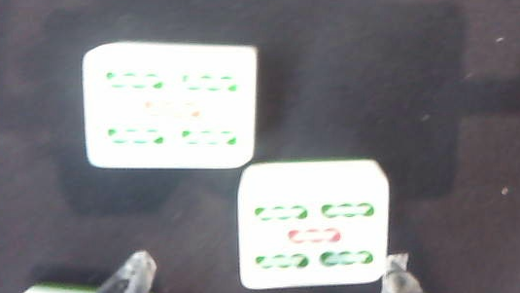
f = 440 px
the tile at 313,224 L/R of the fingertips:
Right.
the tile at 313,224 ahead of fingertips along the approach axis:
3.4 cm.
